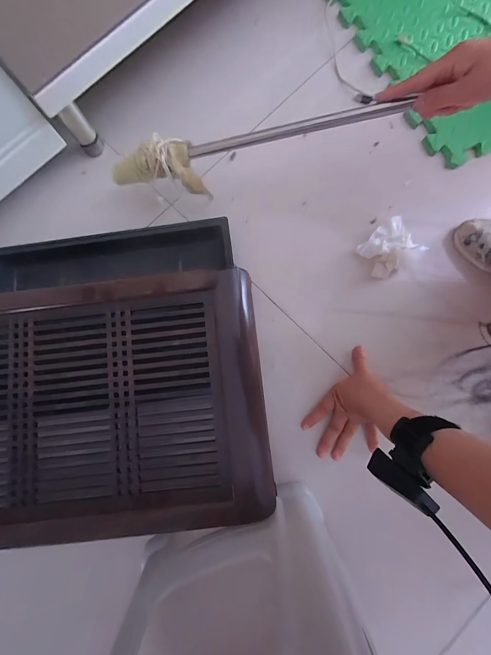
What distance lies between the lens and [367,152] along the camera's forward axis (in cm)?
46.5

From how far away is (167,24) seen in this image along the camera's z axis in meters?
0.40

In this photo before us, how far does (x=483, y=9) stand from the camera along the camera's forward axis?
488 millimetres

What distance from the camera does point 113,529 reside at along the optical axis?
31.0cm

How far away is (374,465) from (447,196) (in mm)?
508

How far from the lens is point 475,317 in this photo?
0.46m

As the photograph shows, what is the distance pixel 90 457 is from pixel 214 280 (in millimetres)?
296

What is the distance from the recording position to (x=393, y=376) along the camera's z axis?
0.48m

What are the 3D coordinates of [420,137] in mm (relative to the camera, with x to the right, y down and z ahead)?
(324, -351, 454)

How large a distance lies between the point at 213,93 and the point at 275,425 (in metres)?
0.72

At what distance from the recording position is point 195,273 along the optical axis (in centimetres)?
34.9

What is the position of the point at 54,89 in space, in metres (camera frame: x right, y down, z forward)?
(-0.273, -0.341, 0.351)

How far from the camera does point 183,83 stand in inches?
19.91

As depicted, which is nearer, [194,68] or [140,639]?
[140,639]

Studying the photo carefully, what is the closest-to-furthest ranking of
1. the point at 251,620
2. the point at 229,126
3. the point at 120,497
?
1. the point at 251,620
2. the point at 120,497
3. the point at 229,126

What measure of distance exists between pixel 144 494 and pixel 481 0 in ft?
3.50

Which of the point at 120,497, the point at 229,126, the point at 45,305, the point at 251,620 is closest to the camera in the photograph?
the point at 251,620

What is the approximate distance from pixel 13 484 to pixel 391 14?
3.430 feet

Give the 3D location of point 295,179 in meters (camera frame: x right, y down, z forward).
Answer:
(0.102, -0.302, 0.500)

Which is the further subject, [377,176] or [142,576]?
[377,176]

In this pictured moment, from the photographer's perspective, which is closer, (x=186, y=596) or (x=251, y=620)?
(x=251, y=620)

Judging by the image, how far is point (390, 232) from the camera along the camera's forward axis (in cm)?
43.1

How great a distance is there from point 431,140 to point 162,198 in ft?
1.66
